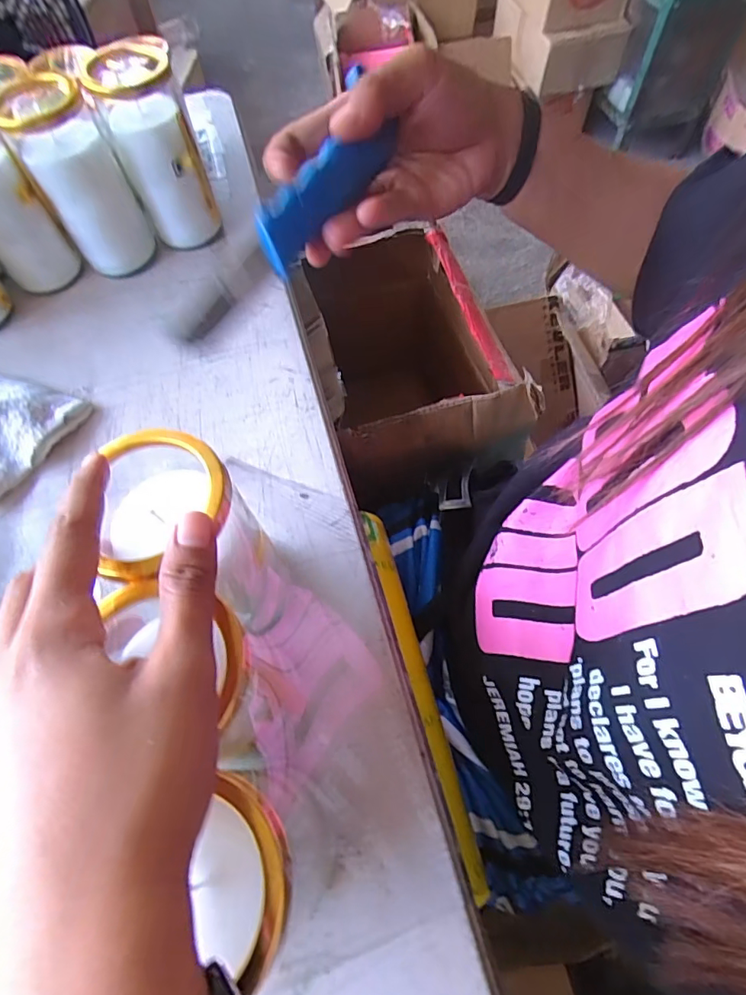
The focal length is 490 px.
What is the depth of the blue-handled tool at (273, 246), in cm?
23.8
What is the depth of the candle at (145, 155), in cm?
45.4
